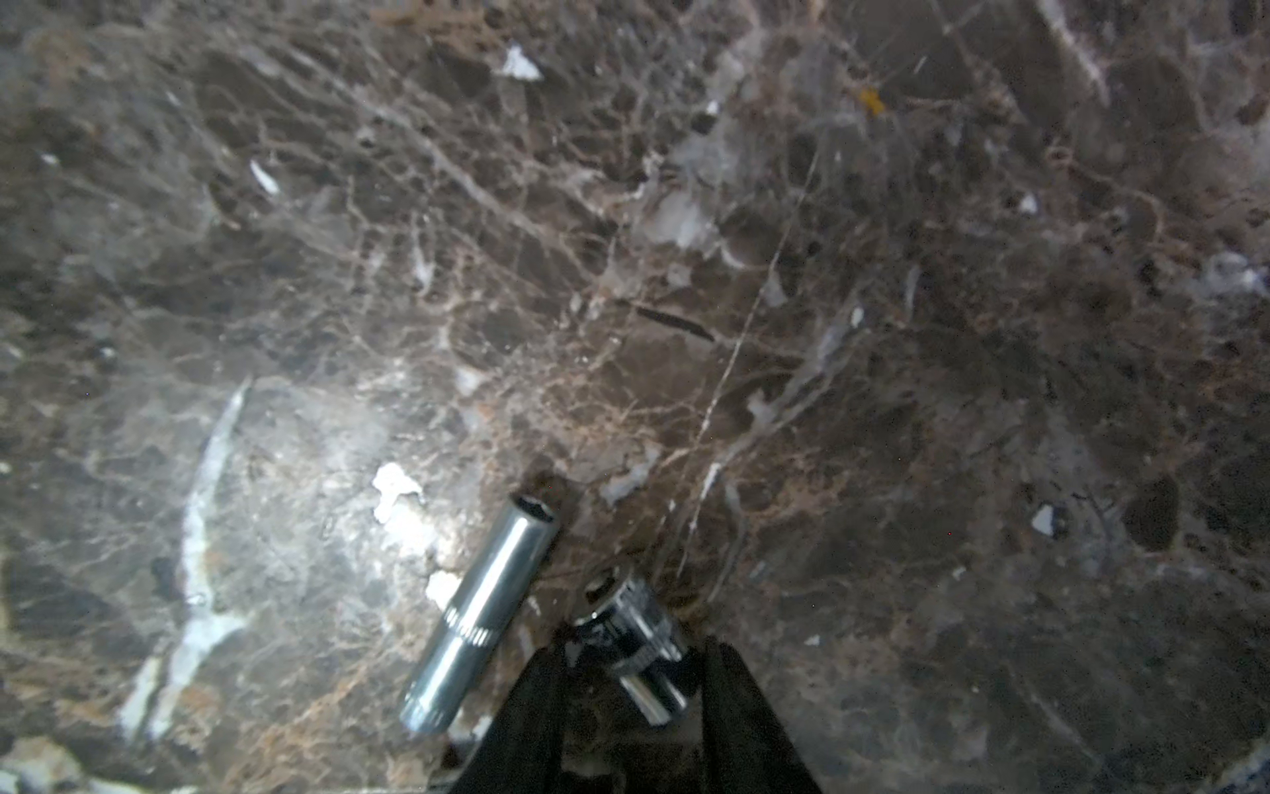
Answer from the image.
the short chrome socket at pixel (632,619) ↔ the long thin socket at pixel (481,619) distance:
2.9 cm
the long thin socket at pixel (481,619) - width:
1.3 cm
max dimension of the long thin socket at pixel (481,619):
5.2 cm
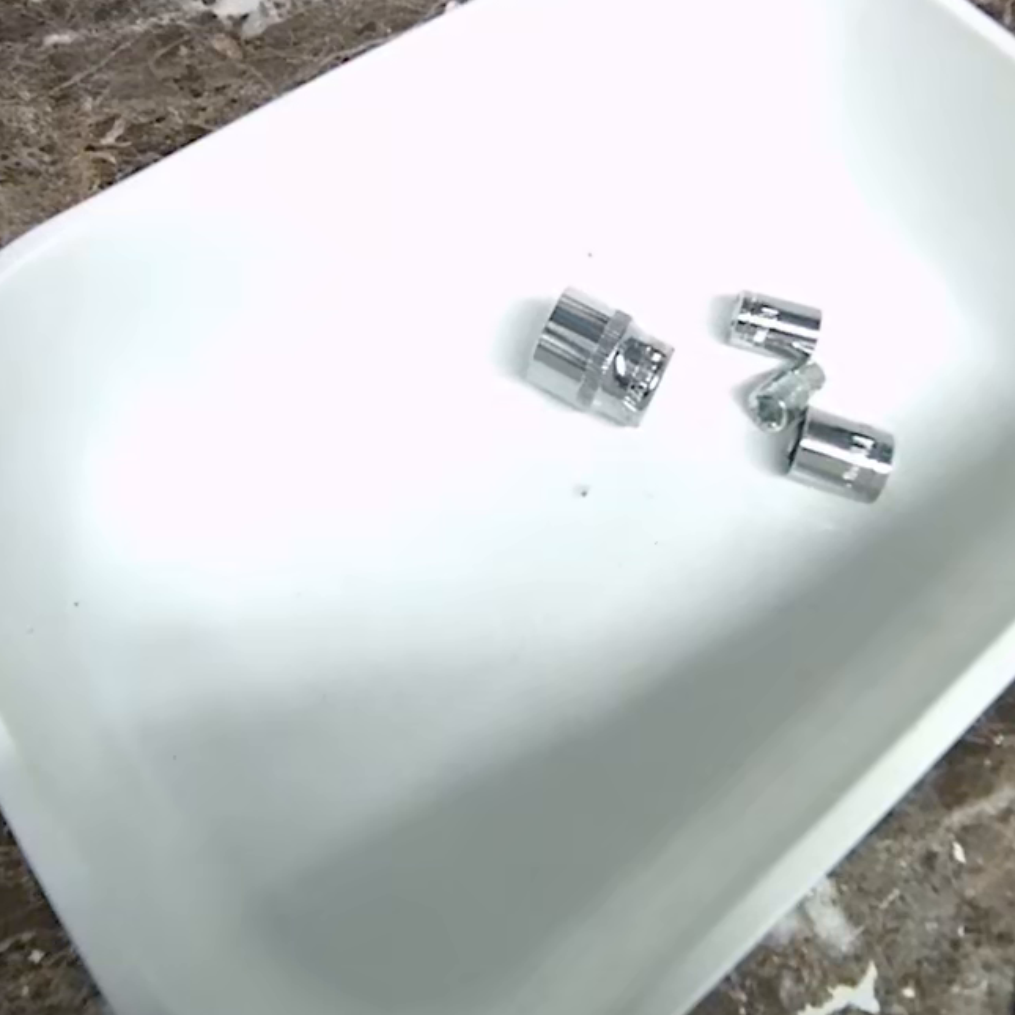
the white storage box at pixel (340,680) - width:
16.4 cm
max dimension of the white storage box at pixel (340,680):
24.2 cm
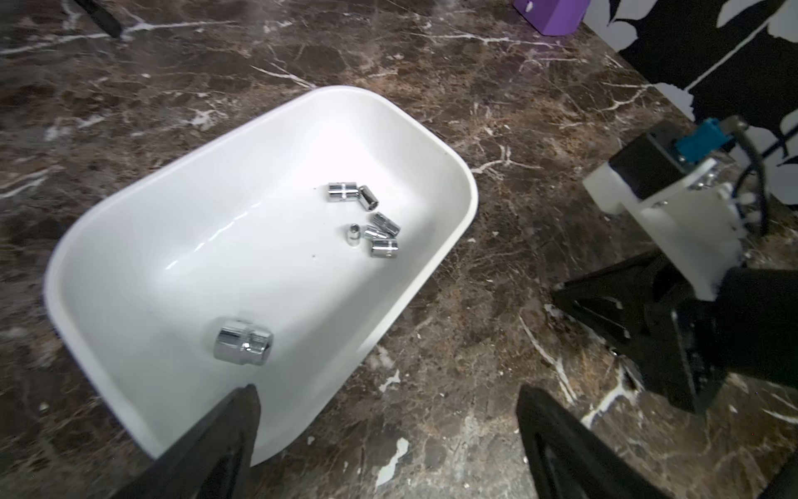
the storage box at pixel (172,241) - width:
16.4 cm
